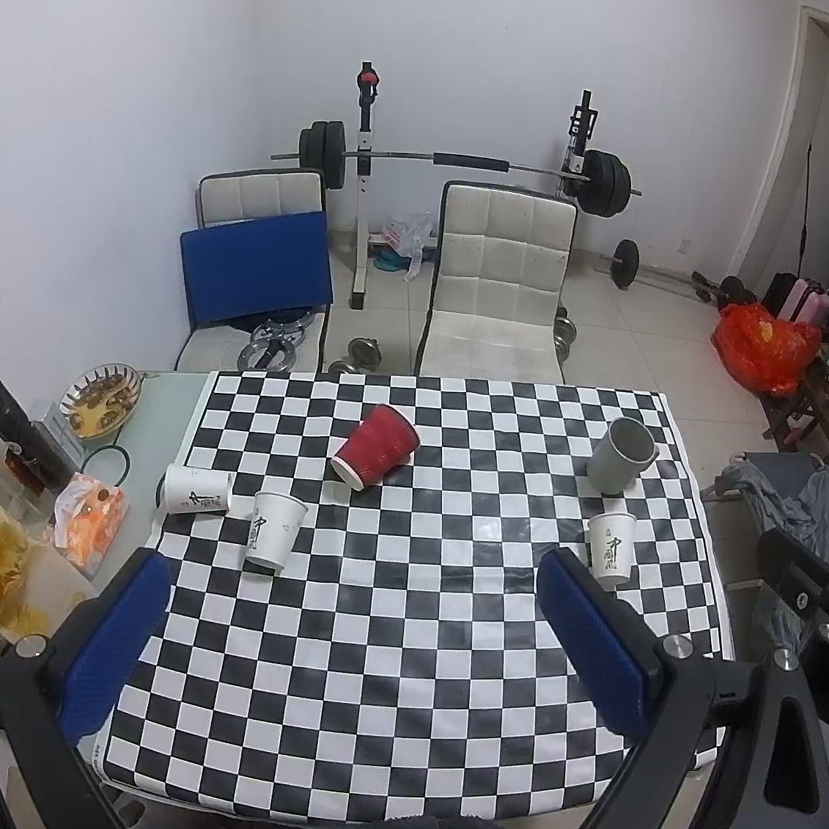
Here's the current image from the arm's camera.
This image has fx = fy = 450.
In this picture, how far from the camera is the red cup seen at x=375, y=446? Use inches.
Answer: 24.5in
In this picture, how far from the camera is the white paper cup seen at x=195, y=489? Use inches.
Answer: 23.3in
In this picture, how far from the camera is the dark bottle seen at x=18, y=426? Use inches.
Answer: 19.5in
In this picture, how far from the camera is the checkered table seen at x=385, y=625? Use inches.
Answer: 20.8in
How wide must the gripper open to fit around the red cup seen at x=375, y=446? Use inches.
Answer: 3.1in
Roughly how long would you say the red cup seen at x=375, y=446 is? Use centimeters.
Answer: 12.2cm
